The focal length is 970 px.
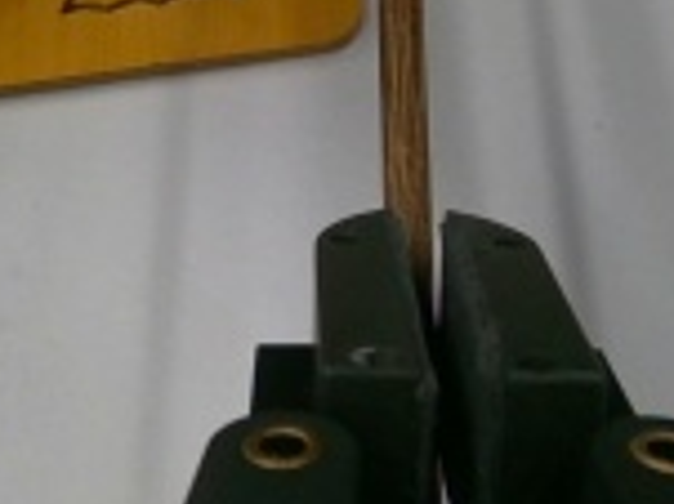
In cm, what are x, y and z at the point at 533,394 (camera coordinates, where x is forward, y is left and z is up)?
(7.2, -1.4, -1.0)

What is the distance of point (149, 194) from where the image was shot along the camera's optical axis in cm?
27.5

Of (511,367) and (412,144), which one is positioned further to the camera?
(412,144)

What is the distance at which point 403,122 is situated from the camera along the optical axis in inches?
4.03

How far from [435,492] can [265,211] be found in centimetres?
19.3

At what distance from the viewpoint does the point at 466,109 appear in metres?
0.28

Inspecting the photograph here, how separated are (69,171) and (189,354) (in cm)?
7.1

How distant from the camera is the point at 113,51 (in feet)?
0.95

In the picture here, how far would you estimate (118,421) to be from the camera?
0.808 feet

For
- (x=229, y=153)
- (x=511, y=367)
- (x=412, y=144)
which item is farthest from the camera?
(x=229, y=153)

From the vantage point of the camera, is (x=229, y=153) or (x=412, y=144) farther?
(x=229, y=153)

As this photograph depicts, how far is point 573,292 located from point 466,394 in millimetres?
174

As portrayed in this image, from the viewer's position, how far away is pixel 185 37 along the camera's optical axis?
290 millimetres

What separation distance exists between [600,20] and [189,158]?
127 mm

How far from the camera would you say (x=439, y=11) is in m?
0.29

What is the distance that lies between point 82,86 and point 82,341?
84 mm

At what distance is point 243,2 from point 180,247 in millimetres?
81

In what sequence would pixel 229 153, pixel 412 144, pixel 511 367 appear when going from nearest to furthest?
pixel 511 367
pixel 412 144
pixel 229 153

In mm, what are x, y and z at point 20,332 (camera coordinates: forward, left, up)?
(260, 85, -21)

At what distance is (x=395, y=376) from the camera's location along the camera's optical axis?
0.07 metres

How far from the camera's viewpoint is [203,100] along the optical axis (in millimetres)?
287

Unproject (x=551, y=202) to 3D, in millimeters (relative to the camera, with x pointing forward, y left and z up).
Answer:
(259, -57, 13)
